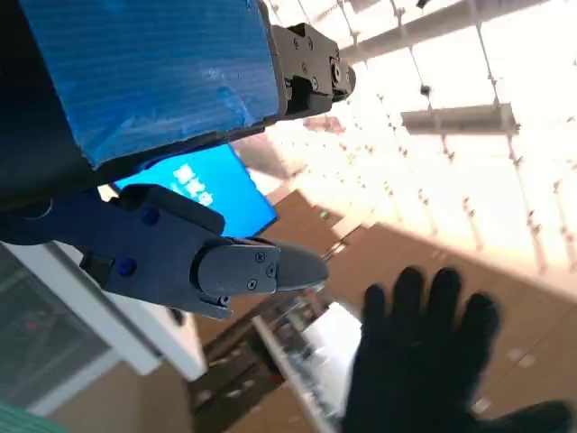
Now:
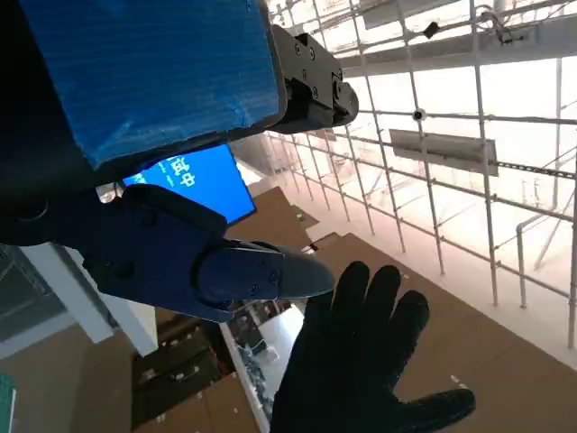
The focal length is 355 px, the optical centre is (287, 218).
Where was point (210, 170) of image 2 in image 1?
[225, 185]
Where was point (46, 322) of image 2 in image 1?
[95, 361]
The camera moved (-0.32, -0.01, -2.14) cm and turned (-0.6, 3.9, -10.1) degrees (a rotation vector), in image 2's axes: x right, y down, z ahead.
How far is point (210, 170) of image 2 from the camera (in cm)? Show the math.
Same point in image 1: (225, 185)
Lens distortion: small
With the camera's turn undone = (225, 185) rotated by (0.6, -3.9, 10.1) degrees = (207, 168)
Disparity in x = 207 - 210 = -3 px, too small to triangulate
Depth by eye ≈ 117.9 cm
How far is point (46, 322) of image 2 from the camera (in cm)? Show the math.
Same point in image 1: (95, 361)
Lens distortion: small
With the camera's turn undone = (95, 361) rotated by (0.6, -3.9, 10.1) degrees = (40, 323)
Disparity in x = 40 - 46 = -6 px, too small to triangulate
Depth by eye ≈ 117.2 cm
